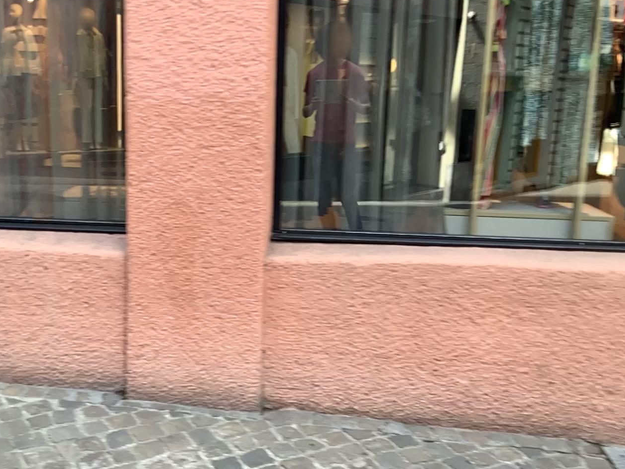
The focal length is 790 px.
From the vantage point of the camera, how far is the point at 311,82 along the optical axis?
3160mm

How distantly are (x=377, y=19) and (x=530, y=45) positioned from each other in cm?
71

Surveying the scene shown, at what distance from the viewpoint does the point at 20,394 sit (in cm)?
282

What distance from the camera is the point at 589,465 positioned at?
2751 mm

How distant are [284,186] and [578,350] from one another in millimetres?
1282

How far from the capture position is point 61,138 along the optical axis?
3231 mm

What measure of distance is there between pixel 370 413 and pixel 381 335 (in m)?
0.30

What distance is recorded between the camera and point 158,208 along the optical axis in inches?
109

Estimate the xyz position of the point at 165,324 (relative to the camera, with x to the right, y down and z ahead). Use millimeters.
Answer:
(-537, 328, 2859)

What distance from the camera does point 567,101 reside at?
340cm

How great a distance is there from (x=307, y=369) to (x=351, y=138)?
37.1 inches

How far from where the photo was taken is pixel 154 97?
269cm

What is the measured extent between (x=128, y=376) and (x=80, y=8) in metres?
1.48

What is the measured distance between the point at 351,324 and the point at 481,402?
56 centimetres

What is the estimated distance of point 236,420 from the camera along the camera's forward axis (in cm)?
280

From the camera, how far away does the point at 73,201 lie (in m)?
3.27

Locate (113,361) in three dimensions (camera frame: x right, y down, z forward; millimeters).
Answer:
(-749, 479, 2935)

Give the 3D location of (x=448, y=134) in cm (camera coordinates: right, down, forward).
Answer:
(56, -41, 332)
